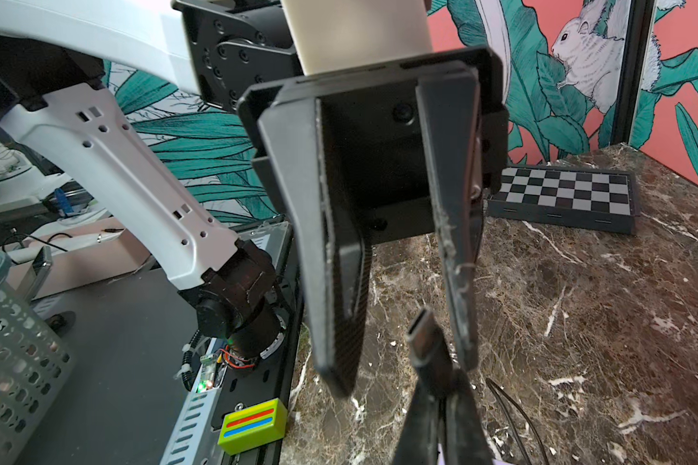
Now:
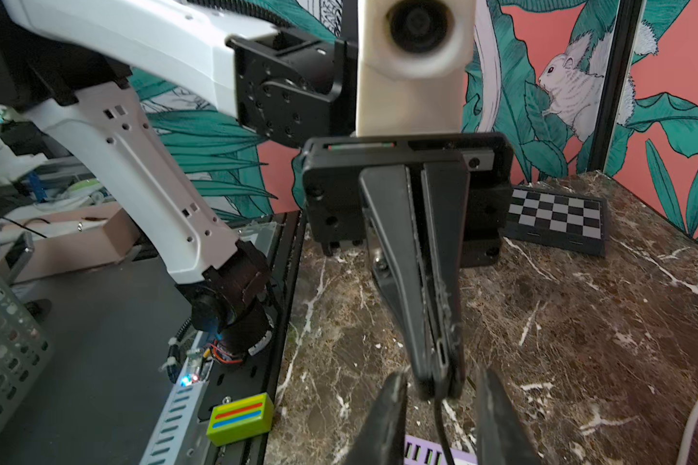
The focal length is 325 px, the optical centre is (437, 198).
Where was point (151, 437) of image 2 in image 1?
[167, 446]
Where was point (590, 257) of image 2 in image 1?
[619, 236]
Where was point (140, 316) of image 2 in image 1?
[157, 323]
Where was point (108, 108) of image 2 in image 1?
[81, 111]
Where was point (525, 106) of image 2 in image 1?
[538, 80]
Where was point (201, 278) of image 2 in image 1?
[200, 282]
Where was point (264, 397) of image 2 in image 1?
[276, 402]
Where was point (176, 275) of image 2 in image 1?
[176, 280]
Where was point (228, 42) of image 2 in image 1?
[174, 4]
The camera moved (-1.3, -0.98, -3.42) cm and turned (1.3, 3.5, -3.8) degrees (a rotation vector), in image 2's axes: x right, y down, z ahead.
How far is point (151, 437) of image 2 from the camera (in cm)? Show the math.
In image 1: (167, 446)
Lens distortion: small, but non-square pixels can throw off triangulation
Depth ≈ 37.3 cm
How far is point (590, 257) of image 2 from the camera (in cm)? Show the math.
In image 1: (619, 236)
Lens distortion: small
Without the rotation = (619, 236) rotated by (-1.3, -3.5, 3.8) degrees = (591, 253)
Shift in y = 253 − 257 = -4 px, too small to triangulate
Depth ≈ 56.4 cm
